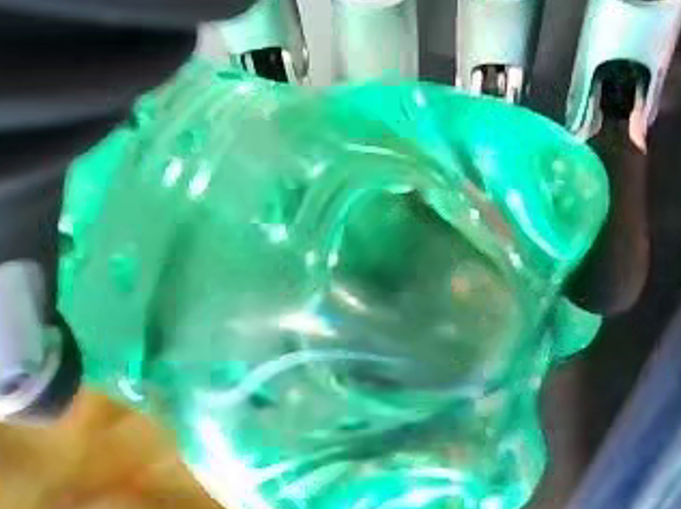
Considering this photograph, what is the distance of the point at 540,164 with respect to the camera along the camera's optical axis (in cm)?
8.9

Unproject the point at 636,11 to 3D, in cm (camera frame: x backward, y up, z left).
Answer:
(-10.5, 3.8, -4.6)

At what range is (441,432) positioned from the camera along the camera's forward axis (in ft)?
0.283

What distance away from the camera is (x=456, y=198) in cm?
8.6

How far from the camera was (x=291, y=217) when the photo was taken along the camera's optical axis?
0.284ft

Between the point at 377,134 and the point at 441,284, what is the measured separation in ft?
0.071

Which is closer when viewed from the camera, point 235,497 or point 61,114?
point 61,114

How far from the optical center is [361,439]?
0.281 feet

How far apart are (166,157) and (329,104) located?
24 millimetres

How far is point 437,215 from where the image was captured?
0.273 ft

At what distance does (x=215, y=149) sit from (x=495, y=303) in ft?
0.138

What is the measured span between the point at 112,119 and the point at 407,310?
0.039 m

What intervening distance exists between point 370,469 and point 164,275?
0.126 ft

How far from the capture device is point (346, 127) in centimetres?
9.0

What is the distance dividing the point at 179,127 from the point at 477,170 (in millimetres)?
41

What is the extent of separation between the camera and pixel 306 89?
97mm

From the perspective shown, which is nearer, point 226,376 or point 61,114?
point 61,114

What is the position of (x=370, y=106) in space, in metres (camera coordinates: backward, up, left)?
(-0.092, 0.020, -0.004)

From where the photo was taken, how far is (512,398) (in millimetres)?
94

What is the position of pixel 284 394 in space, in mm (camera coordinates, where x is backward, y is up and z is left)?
(-85, -18, 7)

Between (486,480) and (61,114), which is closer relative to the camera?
(61,114)
